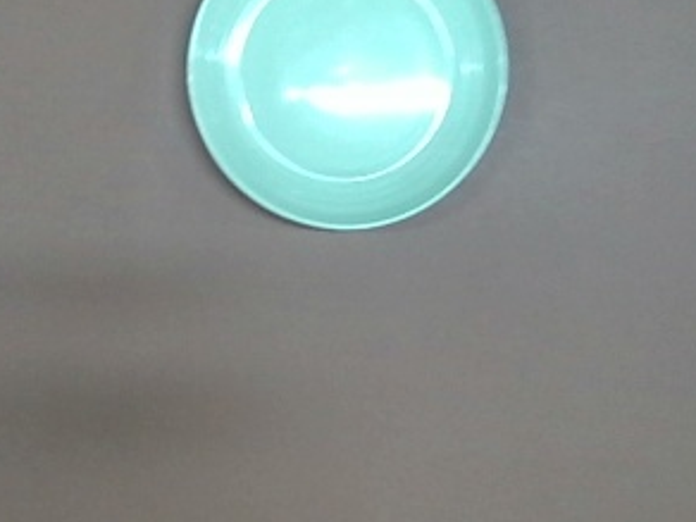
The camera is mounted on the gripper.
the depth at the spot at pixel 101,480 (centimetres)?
It's roughly 60.8cm from the lens.

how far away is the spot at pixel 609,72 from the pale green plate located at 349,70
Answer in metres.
Estimated: 0.170m.

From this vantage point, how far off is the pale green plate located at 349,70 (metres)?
0.593m, roughly.

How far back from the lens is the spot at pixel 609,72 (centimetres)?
61.3cm, roughly.

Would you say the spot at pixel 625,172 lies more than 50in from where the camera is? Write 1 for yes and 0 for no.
0

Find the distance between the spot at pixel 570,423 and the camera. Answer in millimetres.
About 633mm.

